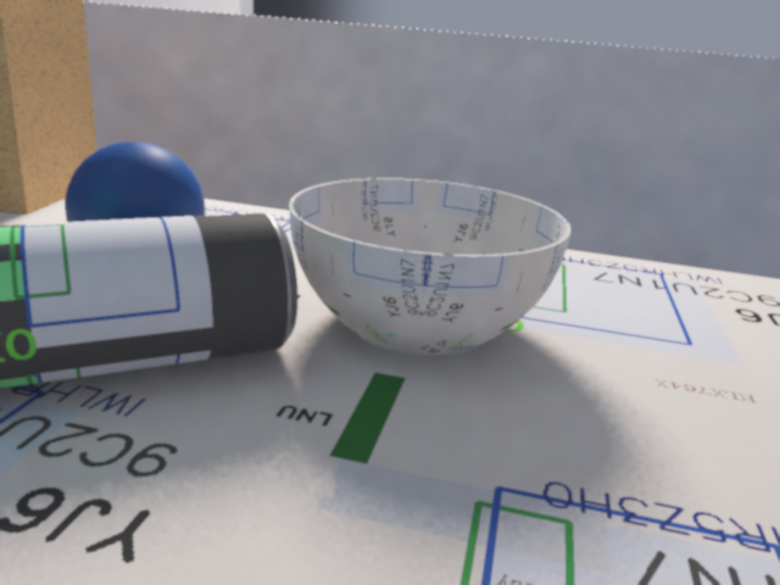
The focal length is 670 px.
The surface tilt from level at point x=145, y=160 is 31 degrees.
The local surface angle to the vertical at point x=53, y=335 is 0 degrees.
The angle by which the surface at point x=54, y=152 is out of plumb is 0 degrees.
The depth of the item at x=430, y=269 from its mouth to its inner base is 4.7 centimeters.
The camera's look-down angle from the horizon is 22 degrees.
